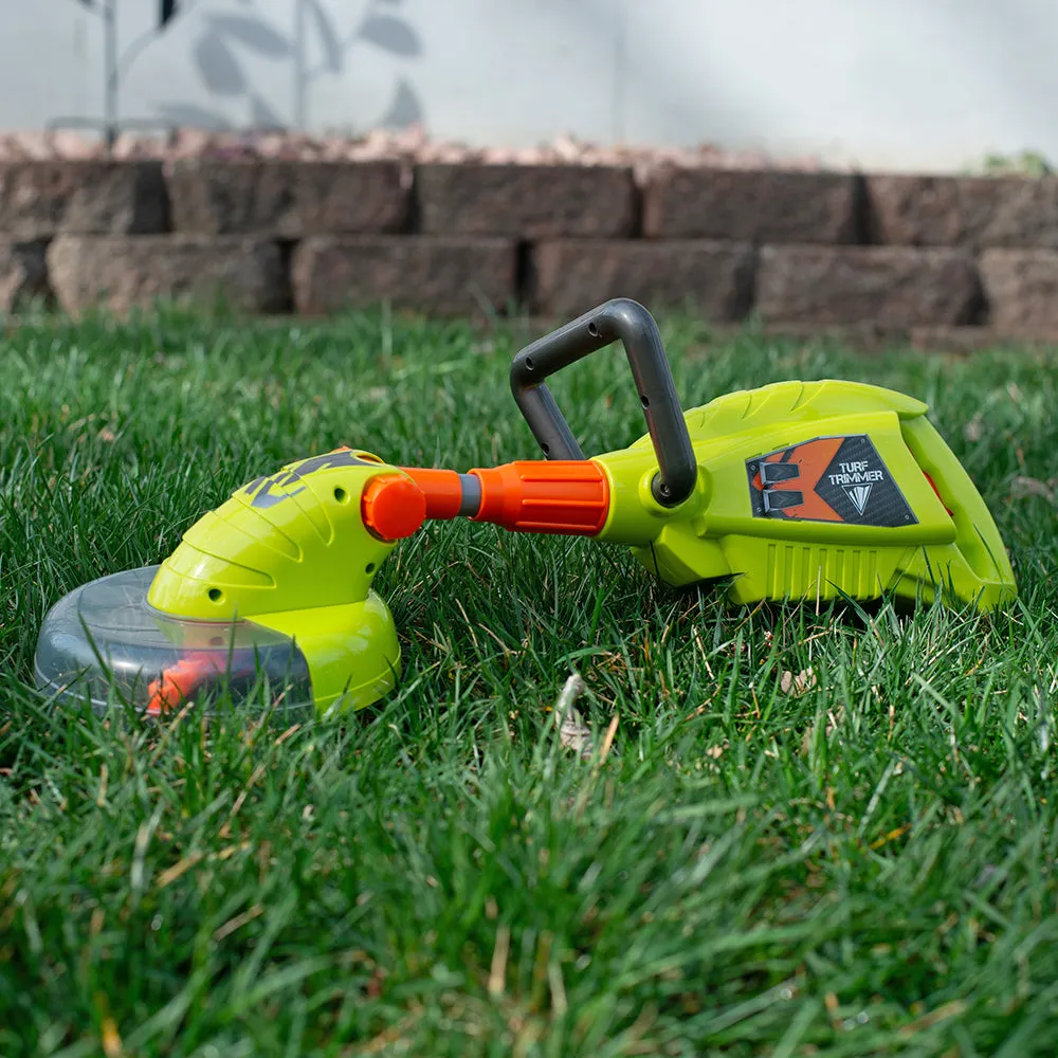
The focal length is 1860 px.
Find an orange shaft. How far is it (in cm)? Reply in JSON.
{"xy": [493, 497], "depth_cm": 106.4}
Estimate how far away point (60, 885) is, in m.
0.859
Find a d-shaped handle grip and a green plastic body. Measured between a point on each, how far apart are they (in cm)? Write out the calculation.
D-shaped handle grip: at (646, 384), depth ≈ 104.1 cm
Green plastic body: at (804, 542), depth ≈ 113.6 cm
Gap in the image plane ≈ 13.6 cm
Depth gap = 113.6 − 104.1 = 9.5 cm
Total distance = √(gap in the image plane² + depth gap²) = √(13.6² + 9.5²) = 16.6 cm
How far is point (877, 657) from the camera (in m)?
1.075
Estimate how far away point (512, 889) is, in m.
0.854
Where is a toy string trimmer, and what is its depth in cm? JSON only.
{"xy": [651, 498], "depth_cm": 109.0}
